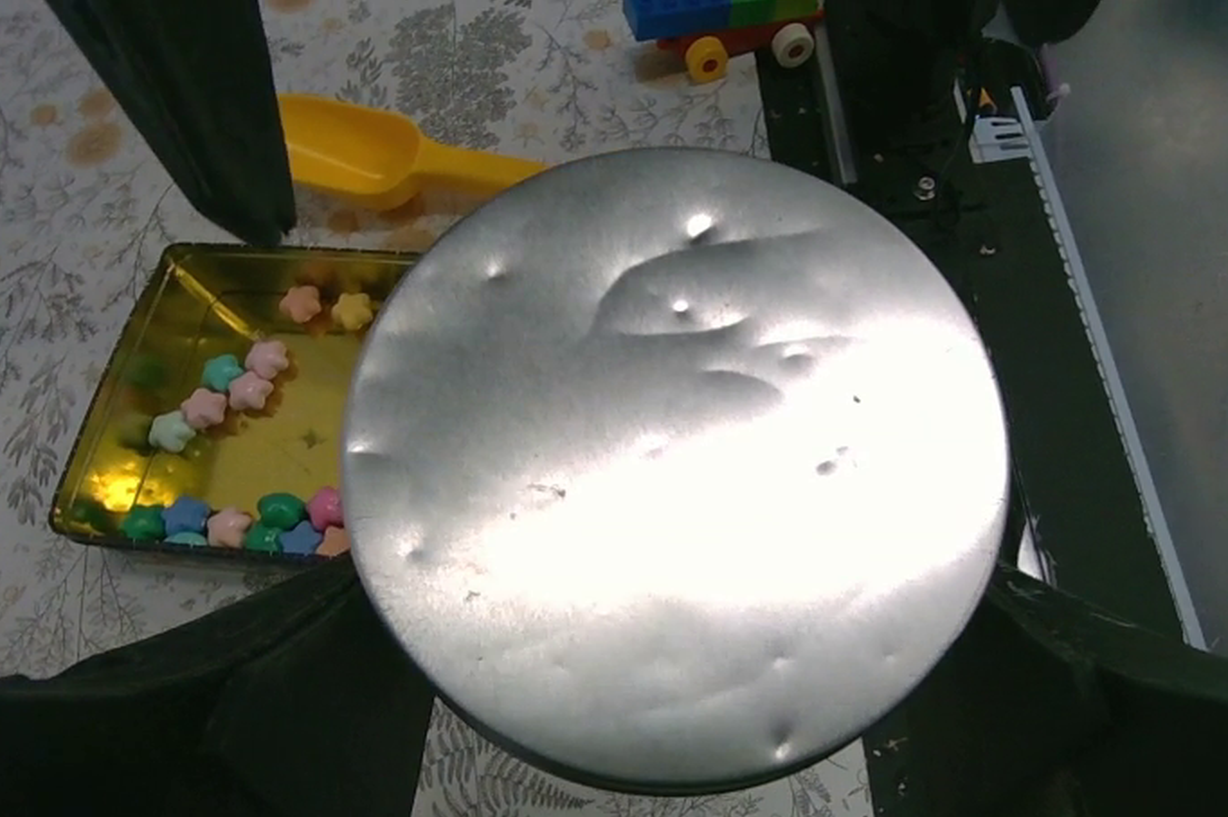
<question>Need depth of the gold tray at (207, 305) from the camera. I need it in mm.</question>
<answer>Depth: 461 mm.</answer>
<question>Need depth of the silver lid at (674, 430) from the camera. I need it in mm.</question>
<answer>Depth: 94 mm.</answer>
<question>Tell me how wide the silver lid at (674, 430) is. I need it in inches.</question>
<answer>I'd put it at 3.1 in.</answer>
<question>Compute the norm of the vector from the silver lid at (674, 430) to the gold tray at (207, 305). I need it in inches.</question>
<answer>Around 18.5 in, point to point.</answer>
